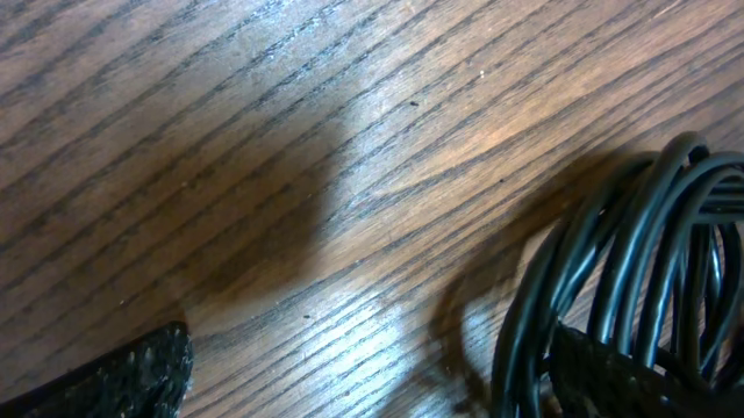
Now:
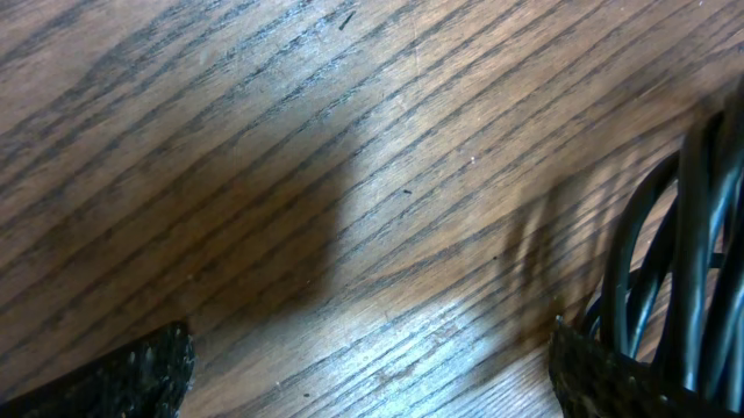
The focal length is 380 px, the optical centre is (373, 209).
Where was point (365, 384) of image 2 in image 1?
[367, 307]
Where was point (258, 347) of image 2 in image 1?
[258, 264]
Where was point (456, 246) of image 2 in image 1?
[462, 166]
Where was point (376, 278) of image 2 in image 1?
[380, 195]
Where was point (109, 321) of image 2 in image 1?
[100, 228]
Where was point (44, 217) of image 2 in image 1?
[24, 109]
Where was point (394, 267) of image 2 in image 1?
[399, 185]
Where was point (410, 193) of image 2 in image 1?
[417, 105]
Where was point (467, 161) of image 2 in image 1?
[476, 75]
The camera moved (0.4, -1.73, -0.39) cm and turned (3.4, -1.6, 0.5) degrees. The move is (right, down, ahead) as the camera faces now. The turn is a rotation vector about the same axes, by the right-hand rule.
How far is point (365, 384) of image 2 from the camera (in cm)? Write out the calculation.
Match in image 1: (367, 307)
Lens distortion: small
With the camera's turn undone = (367, 307) rotated by (-3.4, 1.6, -0.5) degrees = (379, 331)
Parallax in y = 331 - 384 = -53 px
Pixels from centre = 331 - 209 = 122 px
Depth = (focal length * move down - pixels from centre * move ahead) / parallax = (380 * (-1.73) - 122 * (-0.39)) / (-53) = (-657.4 - (-47.58)) / (-53) = -609.82 / (-53) = 11.5 cm
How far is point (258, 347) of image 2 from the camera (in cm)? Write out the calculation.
Match in image 1: (258, 264)
Lens distortion: small
With the camera's turn undone = (258, 264) rotated by (-3.4, 1.6, -0.5) degrees = (269, 288)
Parallax in y = 288 - 347 = -59 px
Pixels from centre = 288 - 209 = 79 px
Depth = (focal length * move down - pixels from centre * move ahead) / parallax = (380 * (-1.73) - 79 * (-0.39)) / (-59) = (-657.4 - (-30.81)) / (-59) = -626.59 / (-59) = 10.6 cm
